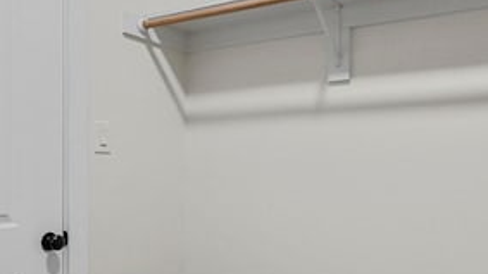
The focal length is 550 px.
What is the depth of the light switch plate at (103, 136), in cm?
194.7
